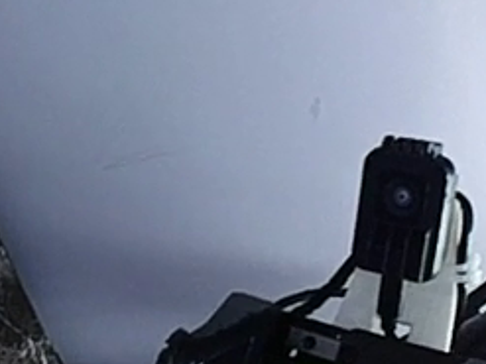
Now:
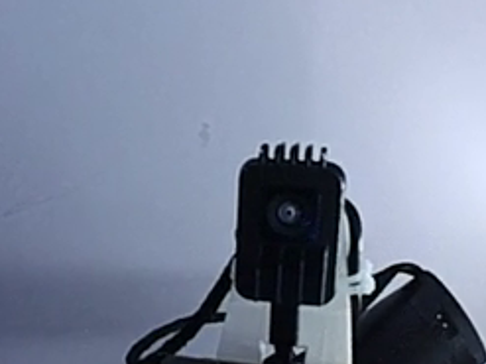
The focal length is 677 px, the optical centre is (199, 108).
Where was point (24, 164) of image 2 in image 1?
[129, 120]
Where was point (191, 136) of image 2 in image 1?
[301, 109]
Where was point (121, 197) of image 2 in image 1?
[223, 163]
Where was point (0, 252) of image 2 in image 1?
[94, 207]
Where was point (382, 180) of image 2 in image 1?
out of view
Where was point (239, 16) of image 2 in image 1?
out of view
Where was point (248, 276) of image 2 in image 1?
moved
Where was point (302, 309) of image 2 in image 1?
moved
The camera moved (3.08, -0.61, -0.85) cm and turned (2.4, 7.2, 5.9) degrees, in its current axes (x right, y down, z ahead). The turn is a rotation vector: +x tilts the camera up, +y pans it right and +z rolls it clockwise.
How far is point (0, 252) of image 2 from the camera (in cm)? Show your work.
In image 1: (94, 207)
Lens distortion: too large to triangulate
Estimated depth ≈ 79.8 cm
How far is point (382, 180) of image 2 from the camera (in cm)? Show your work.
In image 1: out of view, so can't triangulate
Estimated depth ≈ 78.1 cm
